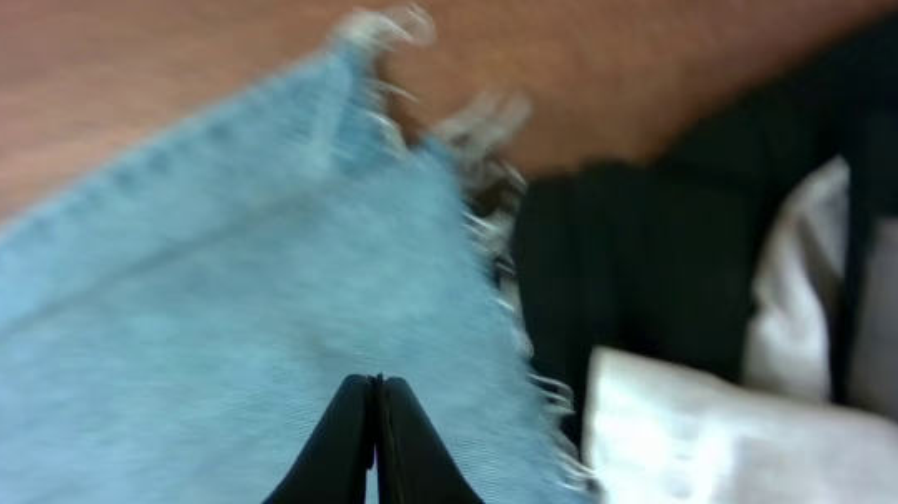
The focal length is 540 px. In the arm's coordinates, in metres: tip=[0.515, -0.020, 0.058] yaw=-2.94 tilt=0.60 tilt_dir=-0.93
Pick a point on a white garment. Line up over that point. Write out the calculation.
White garment: at (802, 260)
Going straight down, the gripper lands at: (437, 345)
Offset right in the picture ≈ 0.086 m
Offset up in the picture ≈ 0.024 m
Picture right, in the arm's axes = (cos(yaw), sin(yaw)) = (cos(-2.94), sin(-2.94)) = (-0.980, -0.200)
Picture up, in the arm's axes = (-sin(yaw), cos(yaw)) = (0.200, -0.980)
Move = offset right * picture right + offset up * picture up = 0.086 * (-0.980, -0.200) + 0.024 * (0.200, -0.980) = (-0.079, -0.041) m
Target = tip + move = (0.515, -0.020) + (-0.079, -0.041) = (0.436, -0.061) m
Distance to move = sqrt((-0.079)^2 + (-0.041)^2) = 0.089 m
Lined up to begin with (within 0.02 m)? 0.089 >= 0.02, so no
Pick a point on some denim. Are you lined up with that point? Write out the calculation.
Denim: at (110, 365)
Going straight down, the gripper lands at: (437, 345)
Offset right in the picture ≈ -0.119 m
Offset up in the picture ≈ -0.013 m
Picture right, in the arm's axes = (cos(yaw), sin(yaw)) = (cos(-2.94), sin(-2.94)) = (-0.980, -0.200)
Picture up, in the arm's axes = (-sin(yaw), cos(yaw)) = (0.200, -0.980)
Move = offset right * picture right + offset up * picture up = -0.119 * (-0.980, -0.200) + (-0.013) * (0.200, -0.980) = (0.114, 0.037) m
Target = tip + move = (0.515, -0.020) + (0.114, 0.037) = (0.629, 0.017) m
Distance to move = sqrt(0.114^2 + 0.037^2) = 0.120 m
Lined up (within 0.02 m)? 0.120 >= 0.02, so no
